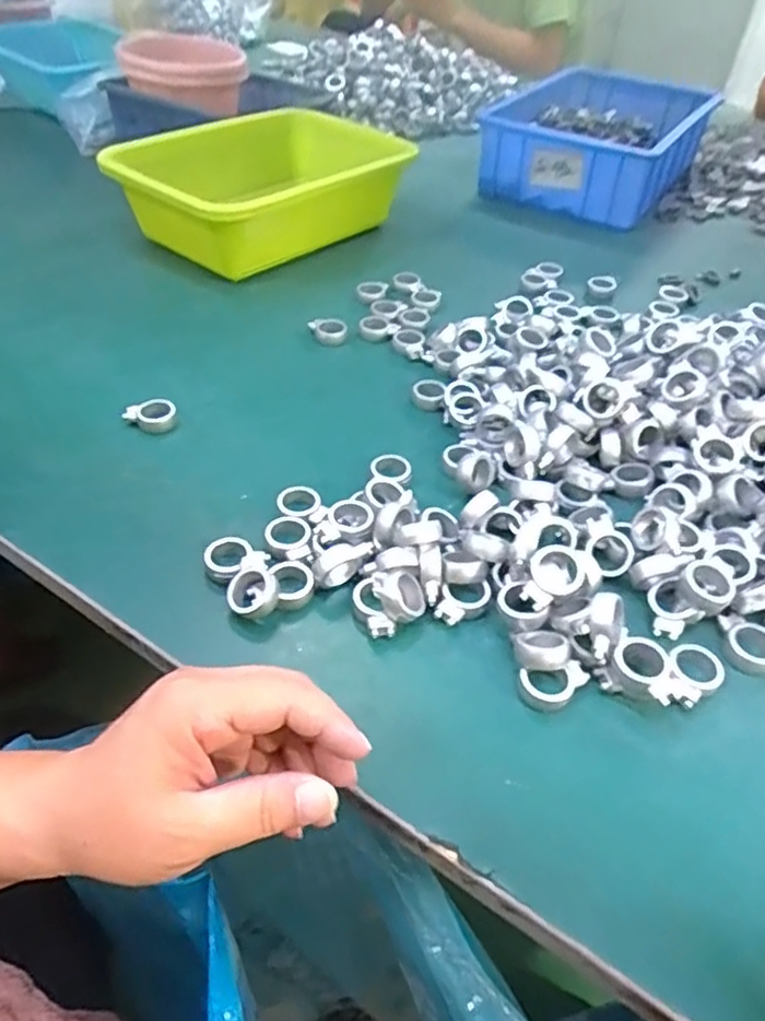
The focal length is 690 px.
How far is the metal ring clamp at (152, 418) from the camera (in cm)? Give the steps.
Endpoints: (121, 416), (177, 416)
Physical size ~ 3.7 cm
Apparent size = 177 - 121 = 56 px
Distance = focal length * physical size / apparent size = 690 * 3.7 / 56 = 45.6 cm
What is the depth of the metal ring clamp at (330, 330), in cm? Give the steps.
Endpoints: (308, 328), (348, 328)
Physical size ~ 3.2 cm
Apparent size = 348 - 308 = 40 px
Distance = focal length * physical size / apparent size = 690 * 3.2 / 40 = 55.2 cm
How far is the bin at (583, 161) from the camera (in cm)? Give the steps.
Endpoints: (479, 118), (690, 164)
Physical size ~ 26.5 cm
Apparent size = sqrt((690 - 479)**2 + (164 - 118)**2) = 216 px
Distance = focal length * physical size / apparent size = 690 * 26.5 / 216 = 84.7 cm
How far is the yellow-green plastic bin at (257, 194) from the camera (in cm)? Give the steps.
Endpoints: (133, 215), (419, 149)
Physical size ~ 28.3 cm
Apparent size = sqrt((419 - 133)**2 + (215 - 149)**2) = 294 px
Distance = focal length * physical size / apparent size = 690 * 28.3 / 294 = 66.4 cm
